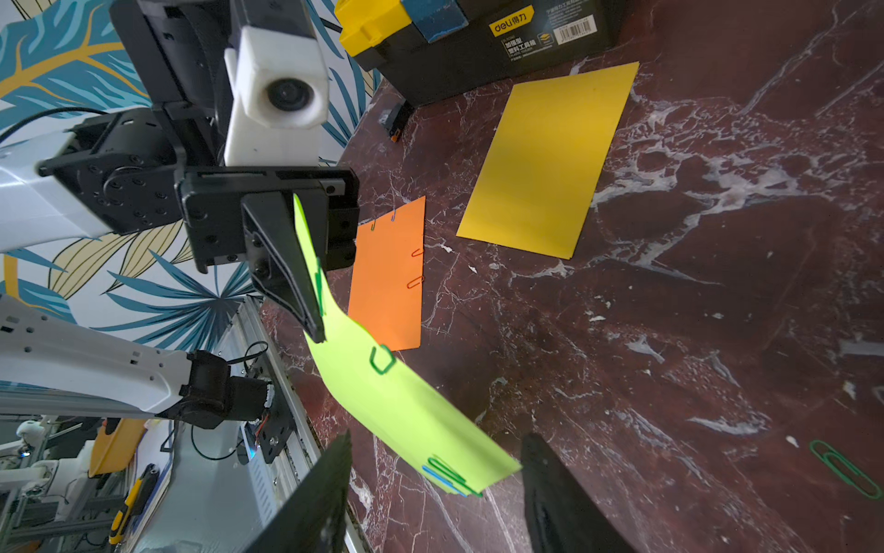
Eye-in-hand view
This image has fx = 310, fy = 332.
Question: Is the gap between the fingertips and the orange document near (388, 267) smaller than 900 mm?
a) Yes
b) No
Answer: a

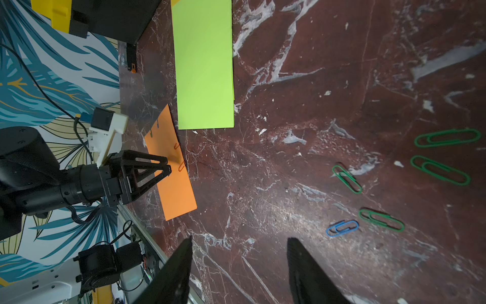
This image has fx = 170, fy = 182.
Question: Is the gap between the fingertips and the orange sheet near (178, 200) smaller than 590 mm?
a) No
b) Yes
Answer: b

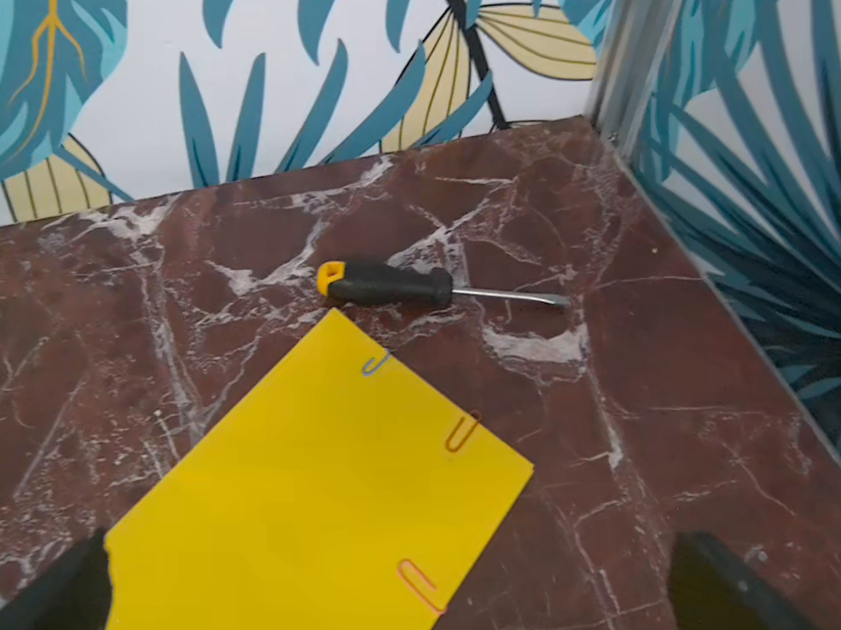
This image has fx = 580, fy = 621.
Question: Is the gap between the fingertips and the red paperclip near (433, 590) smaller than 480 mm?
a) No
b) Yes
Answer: b

